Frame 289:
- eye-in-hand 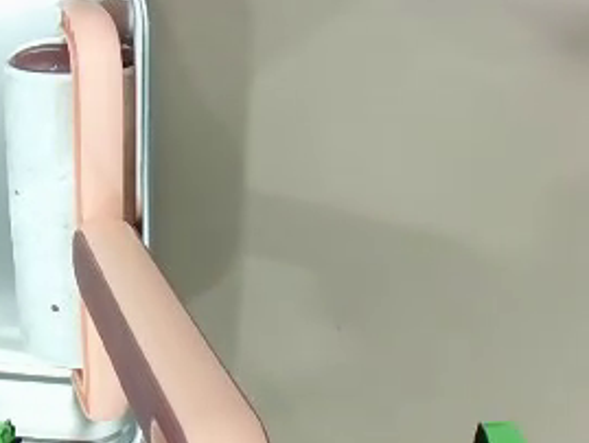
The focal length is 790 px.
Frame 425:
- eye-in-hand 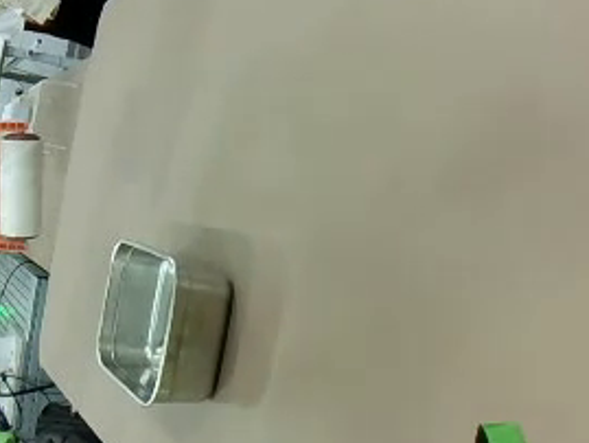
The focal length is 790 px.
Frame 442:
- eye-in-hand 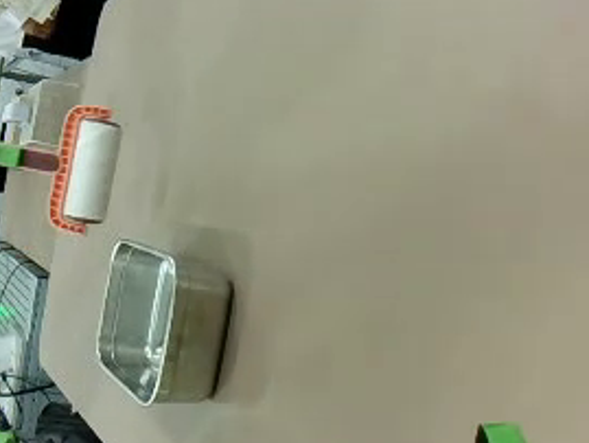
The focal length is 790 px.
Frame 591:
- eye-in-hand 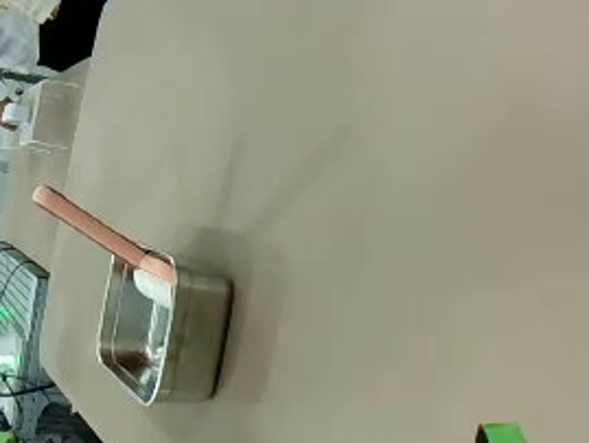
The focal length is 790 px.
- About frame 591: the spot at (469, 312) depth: 16.1 inches
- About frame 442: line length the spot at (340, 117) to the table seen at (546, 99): 7.6 inches
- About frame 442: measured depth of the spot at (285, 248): 23.1 inches
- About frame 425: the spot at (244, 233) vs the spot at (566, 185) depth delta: 11.1 inches
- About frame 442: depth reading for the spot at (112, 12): 45.8 inches
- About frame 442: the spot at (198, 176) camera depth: 29.7 inches
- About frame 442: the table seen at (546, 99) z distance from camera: 15.2 inches
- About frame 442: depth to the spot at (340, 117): 21.8 inches
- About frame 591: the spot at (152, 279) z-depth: 26.8 inches
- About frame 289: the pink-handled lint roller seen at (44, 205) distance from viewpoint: 9.2 inches
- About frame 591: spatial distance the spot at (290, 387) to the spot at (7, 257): 92.3 inches
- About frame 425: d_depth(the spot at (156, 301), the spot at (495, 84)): 13.8 inches
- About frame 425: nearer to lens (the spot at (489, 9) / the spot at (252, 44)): the spot at (489, 9)
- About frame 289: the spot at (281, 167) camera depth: 11.0 inches
